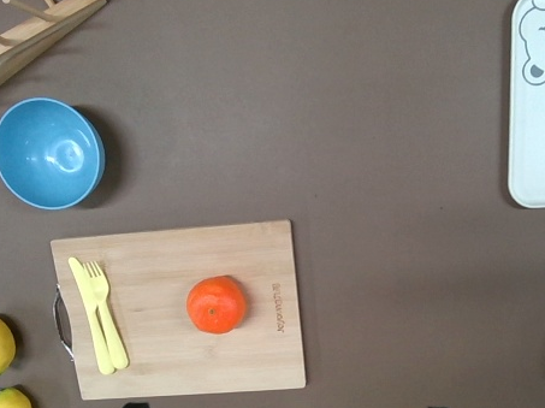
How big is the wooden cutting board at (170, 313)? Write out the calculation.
Actual size ≈ 32.4 cm
Edge pixels: (70, 322), (298, 303)
Apparent size = √((298 - 70)² + (322 - 303)²) = 229 px
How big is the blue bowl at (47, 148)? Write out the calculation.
Actual size ≈ 13.3 cm
Edge pixels: (11, 189), (83, 116)
Apparent size = √((83 - 11)² + (189 - 116)²) = 103 px
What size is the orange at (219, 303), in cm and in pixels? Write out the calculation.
Actual size ≈ 7.0 cm
Edge pixels: (192, 319), (241, 291)
Apparent size = √((241 - 192)² + (319 - 291)²) = 56 px
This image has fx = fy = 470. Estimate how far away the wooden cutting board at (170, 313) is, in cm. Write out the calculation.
Depth = focal length · actual size / apparent size = 470 · 32.4 / 229 = 66.5 cm
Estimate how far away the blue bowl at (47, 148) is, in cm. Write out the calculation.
Depth = focal length · actual size / apparent size = 470 · 13.3 / 103 = 60.7 cm
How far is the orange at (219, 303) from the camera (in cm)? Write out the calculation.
Depth = focal length · actual size / apparent size = 470 · 7.0 / 56 = 58.8 cm
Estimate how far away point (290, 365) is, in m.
0.656
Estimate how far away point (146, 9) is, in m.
0.584
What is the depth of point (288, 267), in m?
0.628
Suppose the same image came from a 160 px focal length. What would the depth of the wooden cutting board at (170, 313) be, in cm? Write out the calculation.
Depth = focal length · actual size / apparent size = 160 · 32.4 / 229 = 22.6 cm
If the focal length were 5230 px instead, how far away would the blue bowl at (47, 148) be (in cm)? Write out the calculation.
Depth = focal length · actual size / apparent size = 5230 · 13.3 / 103 = 675.3 cm
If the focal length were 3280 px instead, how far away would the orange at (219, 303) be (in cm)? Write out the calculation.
Depth = focal length · actual size / apparent size = 3280 · 7.0 / 56 = 410.0 cm
